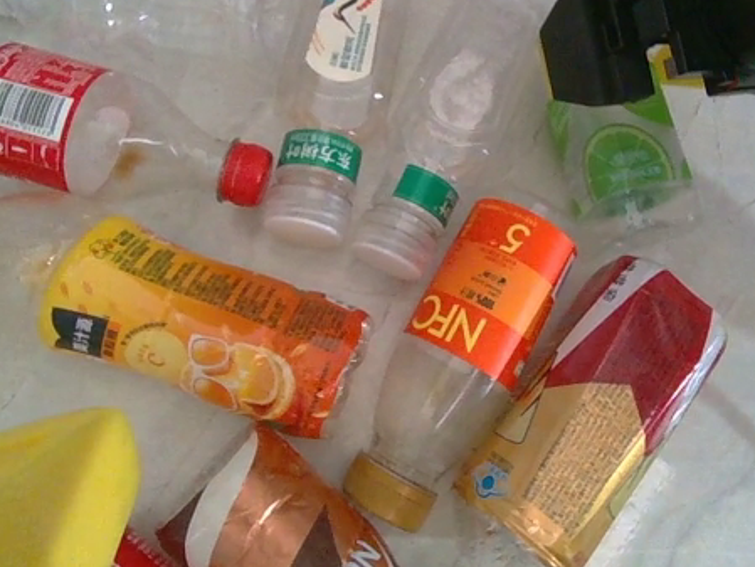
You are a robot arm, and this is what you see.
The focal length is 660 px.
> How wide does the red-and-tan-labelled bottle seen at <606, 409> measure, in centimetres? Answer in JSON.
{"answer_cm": 5.9}
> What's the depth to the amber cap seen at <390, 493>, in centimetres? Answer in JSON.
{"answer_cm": 27.6}
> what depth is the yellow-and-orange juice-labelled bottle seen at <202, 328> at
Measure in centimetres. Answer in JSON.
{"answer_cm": 26.6}
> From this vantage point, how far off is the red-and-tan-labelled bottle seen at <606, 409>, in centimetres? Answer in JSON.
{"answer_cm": 28.4}
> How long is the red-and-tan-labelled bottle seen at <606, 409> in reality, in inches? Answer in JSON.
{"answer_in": 5.3}
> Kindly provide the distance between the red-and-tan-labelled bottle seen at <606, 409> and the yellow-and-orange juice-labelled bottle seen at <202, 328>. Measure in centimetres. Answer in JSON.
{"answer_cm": 17.2}
